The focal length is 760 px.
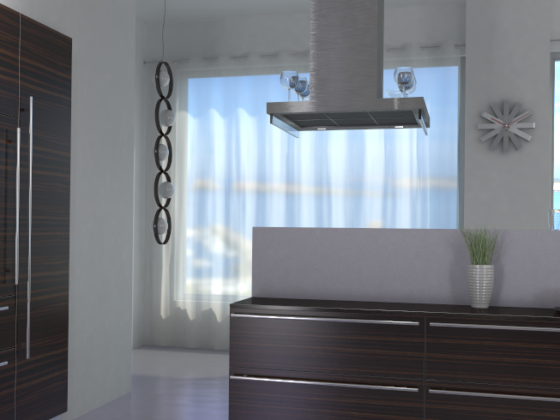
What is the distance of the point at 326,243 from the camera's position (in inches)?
186

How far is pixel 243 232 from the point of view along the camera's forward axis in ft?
26.0

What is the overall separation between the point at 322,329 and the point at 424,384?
612 mm

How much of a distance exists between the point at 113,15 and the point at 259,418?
10.2ft

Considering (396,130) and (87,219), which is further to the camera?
(396,130)

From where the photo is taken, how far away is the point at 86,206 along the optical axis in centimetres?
516

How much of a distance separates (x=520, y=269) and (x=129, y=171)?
2.97 metres

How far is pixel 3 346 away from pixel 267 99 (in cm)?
448

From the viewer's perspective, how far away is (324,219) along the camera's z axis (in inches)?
304

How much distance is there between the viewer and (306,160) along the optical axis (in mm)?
7764

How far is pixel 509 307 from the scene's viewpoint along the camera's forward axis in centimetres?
443

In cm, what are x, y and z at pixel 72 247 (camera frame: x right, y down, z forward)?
(-138, 25, 498)

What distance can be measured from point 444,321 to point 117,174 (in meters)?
2.74

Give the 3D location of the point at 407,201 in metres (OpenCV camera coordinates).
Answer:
(1.24, -0.09, 7.49)

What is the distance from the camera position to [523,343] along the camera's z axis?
13.1 ft

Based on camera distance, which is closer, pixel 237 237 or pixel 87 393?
pixel 87 393

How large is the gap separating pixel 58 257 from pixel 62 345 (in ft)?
1.83

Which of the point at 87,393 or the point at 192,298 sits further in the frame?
the point at 192,298

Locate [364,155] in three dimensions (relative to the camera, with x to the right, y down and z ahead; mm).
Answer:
(839, -544, 7681)

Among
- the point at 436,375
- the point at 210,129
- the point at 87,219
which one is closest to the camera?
the point at 436,375

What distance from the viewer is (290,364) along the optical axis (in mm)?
4271

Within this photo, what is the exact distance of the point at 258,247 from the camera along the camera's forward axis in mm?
4820

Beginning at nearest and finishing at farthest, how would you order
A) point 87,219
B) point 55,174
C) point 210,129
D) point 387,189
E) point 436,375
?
point 436,375, point 55,174, point 87,219, point 387,189, point 210,129
